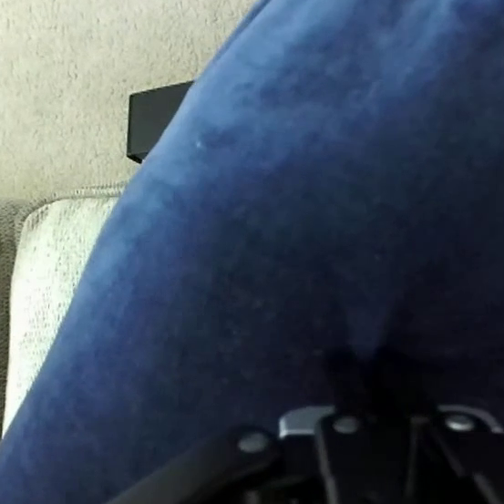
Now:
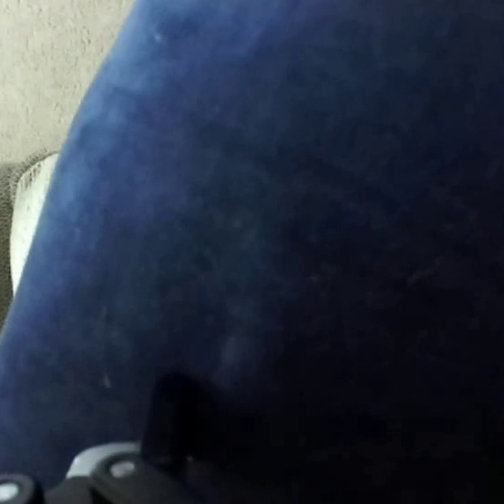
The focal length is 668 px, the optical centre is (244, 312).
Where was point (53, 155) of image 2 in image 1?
[62, 203]
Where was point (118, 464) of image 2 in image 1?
on the gripper
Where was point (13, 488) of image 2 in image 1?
on the gripper
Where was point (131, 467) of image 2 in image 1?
on the gripper
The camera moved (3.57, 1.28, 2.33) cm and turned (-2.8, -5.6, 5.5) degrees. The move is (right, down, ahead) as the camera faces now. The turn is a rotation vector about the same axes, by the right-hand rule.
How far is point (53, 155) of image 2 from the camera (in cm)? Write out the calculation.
Match in image 1: (62, 203)
Lens distortion: small
Without the rotation = (62, 203) rotated by (2.8, 5.6, -5.5) degrees = (118, 187)
Parallax in x = 118 - 53 = 65 px
Pixels from centre = 118 - 244 = -126 px
Depth = (focal length × move right - pixels from centre × move ahead) / parallax = (668 × 3.57 - (-126) × 2.33) / 65 = (2384.76 - (-293.58)) / 65 = 2678.34 / 65 = 41.2 cm
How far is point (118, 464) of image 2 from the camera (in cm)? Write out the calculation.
Match in image 1: it moves with the camera, so can't triangulate
Depth by eye ≈ 11.5 cm
